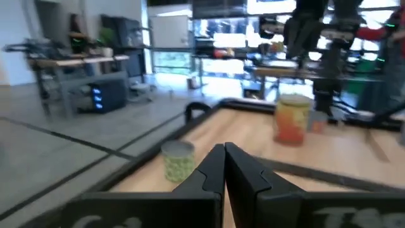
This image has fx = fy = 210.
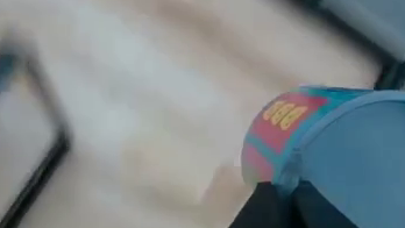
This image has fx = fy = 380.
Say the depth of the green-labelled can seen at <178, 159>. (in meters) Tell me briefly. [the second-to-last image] 0.38 meters, roughly.
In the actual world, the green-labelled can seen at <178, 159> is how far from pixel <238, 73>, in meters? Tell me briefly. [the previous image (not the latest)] The distance is about 4.29 meters.
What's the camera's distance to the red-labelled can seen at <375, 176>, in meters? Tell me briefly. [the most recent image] Its depth is about 0.12 meters.
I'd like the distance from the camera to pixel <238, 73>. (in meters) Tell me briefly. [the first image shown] Estimated at 4.47 meters.
